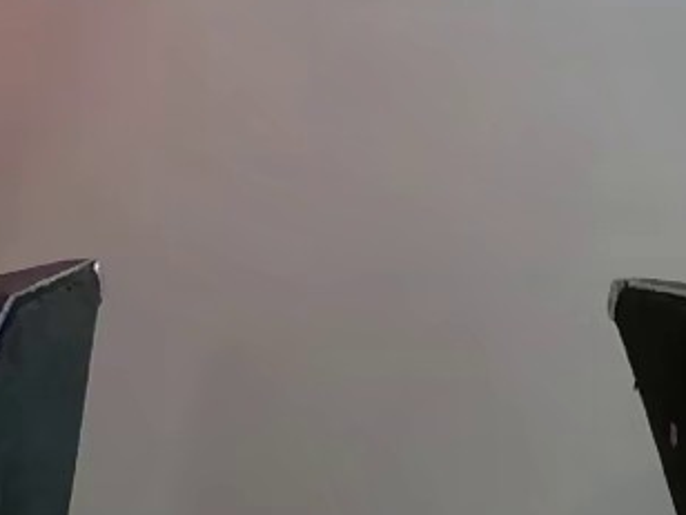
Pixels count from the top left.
1. What's the depth of the spot at pixel (x=682, y=313) in this frame? (in mm) Digits only.
88
2. Which sits further from the lens, the spot at pixel (x=230, y=346) or the spot at pixel (x=54, y=380)?
spot at pixel (x=230, y=346)
3. Which of the spot at pixel (x=54, y=311) or the spot at pixel (x=197, y=464) is the shorter distance from the camera?
spot at pixel (x=54, y=311)
4. Has the spot at pixel (x=640, y=297) got more than 120 mm of space between it and the camera? Yes or no?
No
5. distance the spot at pixel (x=682, y=313) and the spot at pixel (x=640, y=297)
(in mm) Digits only.
9
6. Give the depth of the spot at pixel (x=65, y=395) relative to the camera. (in mm) Digits only.
87
